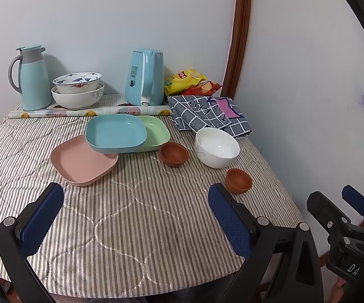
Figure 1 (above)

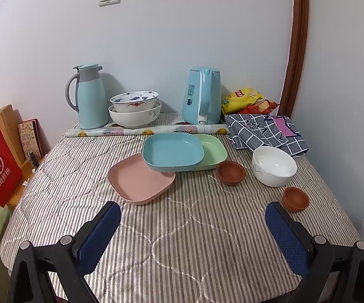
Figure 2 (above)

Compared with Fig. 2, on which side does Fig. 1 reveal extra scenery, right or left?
Right.
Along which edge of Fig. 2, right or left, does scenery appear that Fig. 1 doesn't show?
Left.
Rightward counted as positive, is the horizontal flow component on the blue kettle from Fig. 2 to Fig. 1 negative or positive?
Negative.
